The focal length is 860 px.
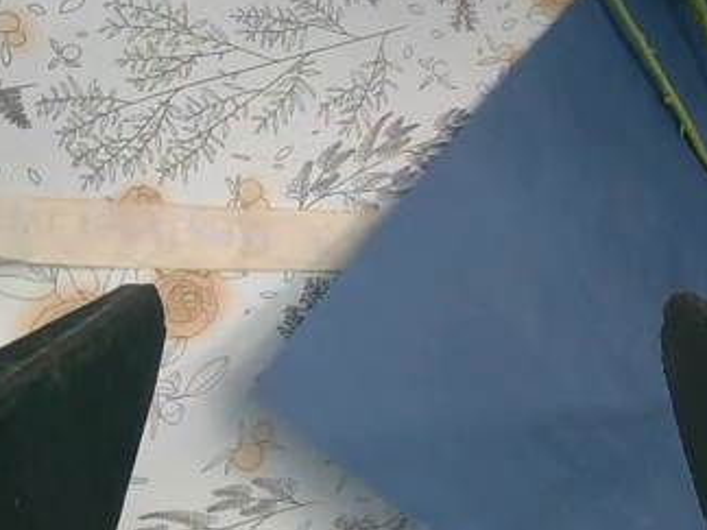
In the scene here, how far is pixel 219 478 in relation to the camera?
34.6 cm

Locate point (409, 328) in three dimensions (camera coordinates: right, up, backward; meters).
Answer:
(0.024, -0.026, -0.363)

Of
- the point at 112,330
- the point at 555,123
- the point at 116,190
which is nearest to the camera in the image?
the point at 112,330

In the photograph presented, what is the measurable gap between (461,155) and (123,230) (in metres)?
0.151

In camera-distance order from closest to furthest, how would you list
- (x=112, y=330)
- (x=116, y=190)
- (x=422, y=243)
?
1. (x=112, y=330)
2. (x=116, y=190)
3. (x=422, y=243)

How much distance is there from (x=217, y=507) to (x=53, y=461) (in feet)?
0.805

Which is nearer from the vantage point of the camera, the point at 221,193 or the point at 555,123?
the point at 221,193

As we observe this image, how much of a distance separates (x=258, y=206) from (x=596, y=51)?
0.192 metres

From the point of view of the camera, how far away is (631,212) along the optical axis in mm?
423

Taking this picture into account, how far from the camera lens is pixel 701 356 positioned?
12.7 centimetres

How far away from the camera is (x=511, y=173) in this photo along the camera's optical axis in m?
0.397

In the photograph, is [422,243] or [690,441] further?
[422,243]

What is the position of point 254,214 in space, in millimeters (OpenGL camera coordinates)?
(-40, 21, -352)

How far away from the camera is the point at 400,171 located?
377 millimetres

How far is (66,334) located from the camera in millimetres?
120

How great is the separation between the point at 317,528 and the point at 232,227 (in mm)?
128

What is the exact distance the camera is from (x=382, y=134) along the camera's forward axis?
37.4cm

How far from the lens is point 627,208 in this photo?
1.387ft

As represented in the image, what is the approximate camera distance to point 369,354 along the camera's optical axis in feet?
1.140

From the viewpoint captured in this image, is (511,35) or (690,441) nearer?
(690,441)

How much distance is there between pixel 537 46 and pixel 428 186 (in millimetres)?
93

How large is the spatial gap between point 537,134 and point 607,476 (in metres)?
0.159

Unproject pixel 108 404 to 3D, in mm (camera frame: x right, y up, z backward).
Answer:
(-36, -20, -130)
